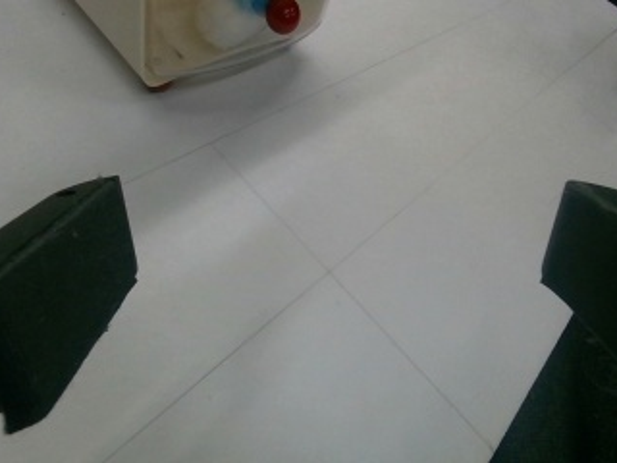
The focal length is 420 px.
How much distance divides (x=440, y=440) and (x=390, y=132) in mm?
176

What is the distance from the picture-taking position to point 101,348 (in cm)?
15.6

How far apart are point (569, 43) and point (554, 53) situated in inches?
1.64

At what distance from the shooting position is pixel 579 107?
1.164 ft

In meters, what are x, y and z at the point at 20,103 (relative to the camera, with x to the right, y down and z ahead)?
(-0.137, -0.061, 0.198)

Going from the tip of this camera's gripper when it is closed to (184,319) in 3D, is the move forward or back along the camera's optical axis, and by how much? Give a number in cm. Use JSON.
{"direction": "forward", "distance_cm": 6.2}

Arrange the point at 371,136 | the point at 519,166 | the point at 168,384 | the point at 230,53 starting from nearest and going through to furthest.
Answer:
the point at 168,384 < the point at 230,53 < the point at 371,136 < the point at 519,166

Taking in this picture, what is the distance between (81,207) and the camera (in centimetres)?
7.3

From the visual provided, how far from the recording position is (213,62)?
0.220 m

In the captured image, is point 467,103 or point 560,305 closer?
point 560,305

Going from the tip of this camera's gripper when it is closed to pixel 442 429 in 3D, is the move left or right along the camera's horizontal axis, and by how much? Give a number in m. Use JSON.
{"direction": "right", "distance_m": 0.053}

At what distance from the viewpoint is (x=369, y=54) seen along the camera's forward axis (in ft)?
0.982

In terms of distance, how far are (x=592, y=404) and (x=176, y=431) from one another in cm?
19.8

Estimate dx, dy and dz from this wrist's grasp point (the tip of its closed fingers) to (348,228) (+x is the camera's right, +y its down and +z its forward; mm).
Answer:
(15, 3, 111)

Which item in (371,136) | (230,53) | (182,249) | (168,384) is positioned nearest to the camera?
(168,384)

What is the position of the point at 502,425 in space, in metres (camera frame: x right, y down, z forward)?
(0.088, 0.088, 0.189)

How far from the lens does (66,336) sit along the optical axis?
0.069m

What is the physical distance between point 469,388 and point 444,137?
6.36 inches

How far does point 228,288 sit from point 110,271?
0.337 feet

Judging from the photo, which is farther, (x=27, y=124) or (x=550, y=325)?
(x=550, y=325)

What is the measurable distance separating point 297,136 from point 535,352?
0.564 ft

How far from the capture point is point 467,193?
10.16 inches

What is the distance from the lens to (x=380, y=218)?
22.8 cm

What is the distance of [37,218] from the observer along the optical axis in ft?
0.227

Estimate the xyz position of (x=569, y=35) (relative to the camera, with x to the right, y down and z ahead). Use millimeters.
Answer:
(267, -200, 423)

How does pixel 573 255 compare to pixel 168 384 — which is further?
pixel 168 384

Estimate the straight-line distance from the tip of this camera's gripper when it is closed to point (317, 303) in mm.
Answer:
92
